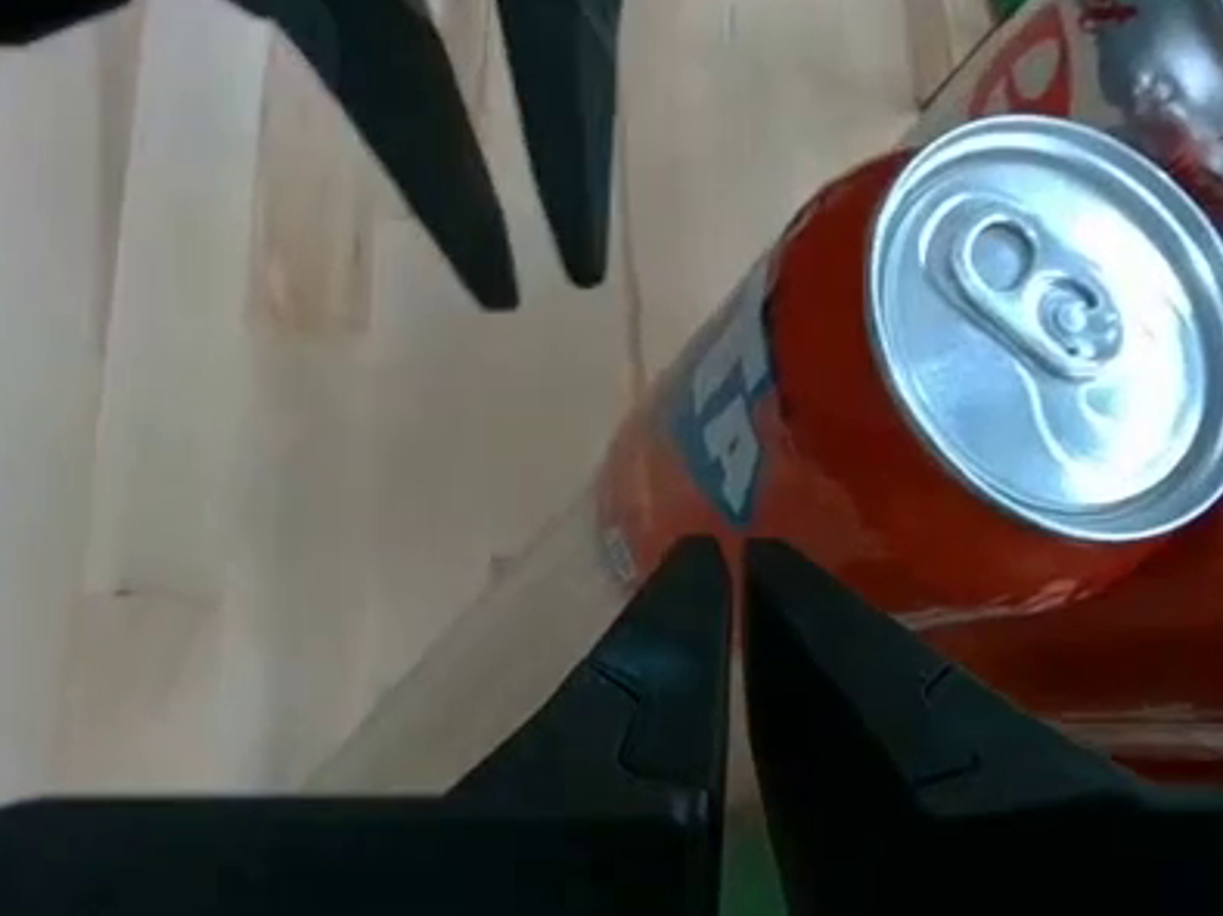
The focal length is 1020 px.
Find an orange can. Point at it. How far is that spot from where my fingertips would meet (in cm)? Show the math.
Where the fingertips would meet: at (757, 589), depth ≈ 10.9 cm
Orange can: at (957, 399), depth ≈ 11.6 cm
Forward = object depth - fingertip depth = 11.6 - 10.9 = 0.7 cm
Right of the fingertips ≈ 2.4 cm
Down from the fingertips ≈ -2.1 cm
Total distance = sqrt(forward^2 + right^2 + down^2) = sqrt(0.7^2 + 2.4^2 + (-2.1)^2) = 3.3 cm
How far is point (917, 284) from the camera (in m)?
0.120
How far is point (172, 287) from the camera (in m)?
0.357
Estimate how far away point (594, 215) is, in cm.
14.2
